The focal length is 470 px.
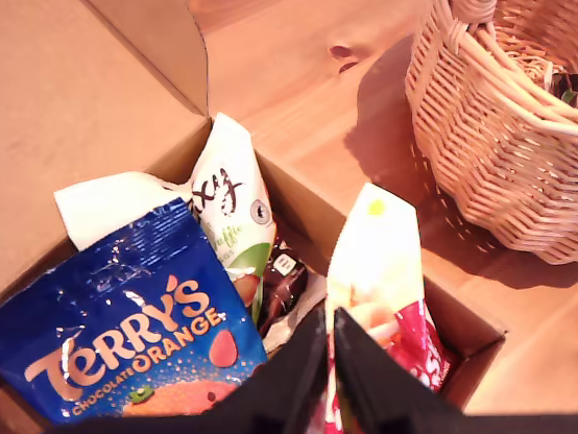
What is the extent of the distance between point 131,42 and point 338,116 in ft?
0.498

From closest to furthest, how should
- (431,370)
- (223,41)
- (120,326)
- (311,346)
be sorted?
(311,346) < (431,370) < (120,326) < (223,41)

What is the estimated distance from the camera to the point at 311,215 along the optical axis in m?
0.278

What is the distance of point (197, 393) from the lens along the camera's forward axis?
228mm

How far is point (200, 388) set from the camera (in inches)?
9.02

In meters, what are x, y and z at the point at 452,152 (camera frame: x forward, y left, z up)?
(0.266, -0.093, 0.037)

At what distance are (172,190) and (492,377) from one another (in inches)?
8.32

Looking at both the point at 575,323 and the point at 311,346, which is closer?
the point at 311,346

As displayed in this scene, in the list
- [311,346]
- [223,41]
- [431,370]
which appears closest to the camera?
[311,346]

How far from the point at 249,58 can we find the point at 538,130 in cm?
24.3

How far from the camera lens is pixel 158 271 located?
0.755ft

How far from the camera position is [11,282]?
23.1cm

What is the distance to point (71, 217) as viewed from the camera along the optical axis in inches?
9.25

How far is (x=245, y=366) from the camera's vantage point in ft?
0.768

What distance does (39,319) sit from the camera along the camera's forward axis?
0.216 meters

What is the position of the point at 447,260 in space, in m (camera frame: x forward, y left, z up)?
(0.304, -0.103, -0.028)

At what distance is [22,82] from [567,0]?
14.03 inches

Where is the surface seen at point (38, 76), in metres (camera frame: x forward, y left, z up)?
(0.254, 0.130, 0.073)

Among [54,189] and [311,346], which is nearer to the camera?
[311,346]

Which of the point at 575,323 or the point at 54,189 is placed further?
the point at 575,323

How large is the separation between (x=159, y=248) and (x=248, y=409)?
16.1cm

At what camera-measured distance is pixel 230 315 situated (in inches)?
9.30

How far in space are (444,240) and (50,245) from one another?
9.12 inches
